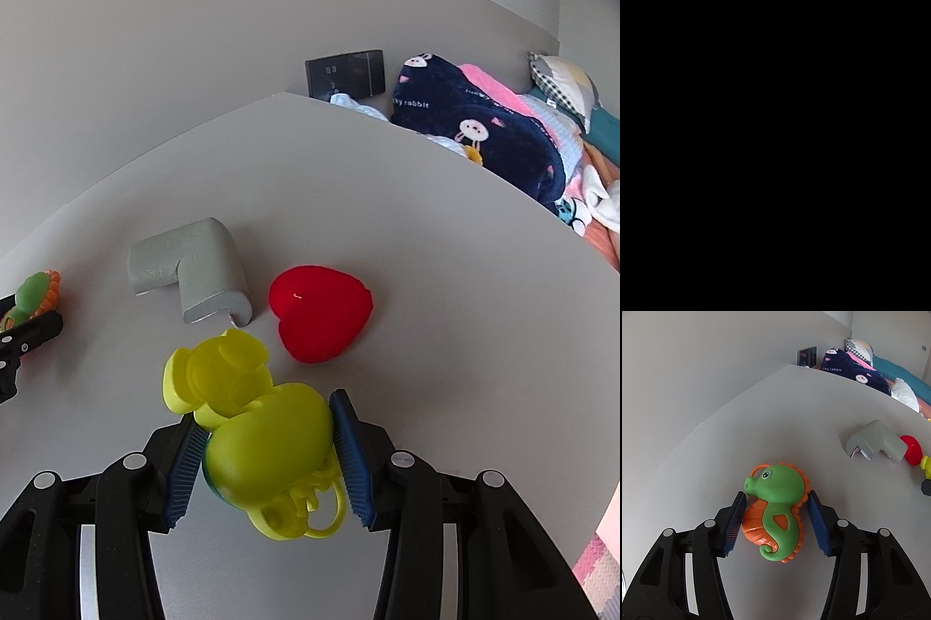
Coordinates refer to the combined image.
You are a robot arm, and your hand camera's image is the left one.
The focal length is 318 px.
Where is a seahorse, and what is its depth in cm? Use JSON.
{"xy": [32, 295], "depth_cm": 17.2}
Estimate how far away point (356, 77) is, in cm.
37.8
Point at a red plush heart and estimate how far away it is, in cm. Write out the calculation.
Pixel: (322, 318)
Opposite edges: (278, 324), (370, 293)
Size in pixels = √((370 − 278)² + (324 − 293)²) = 97 px
Real size ≈ 4.5 cm
Distance from the camera = focal length × real size ÷ size in pixels = 318 × 4.5 ÷ 97 = 14.8 cm
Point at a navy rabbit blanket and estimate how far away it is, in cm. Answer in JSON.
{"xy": [476, 129], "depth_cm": 30.3}
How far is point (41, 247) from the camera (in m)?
0.25
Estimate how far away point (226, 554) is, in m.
0.11
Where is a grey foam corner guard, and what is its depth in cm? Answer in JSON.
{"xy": [193, 271], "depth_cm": 14.9}
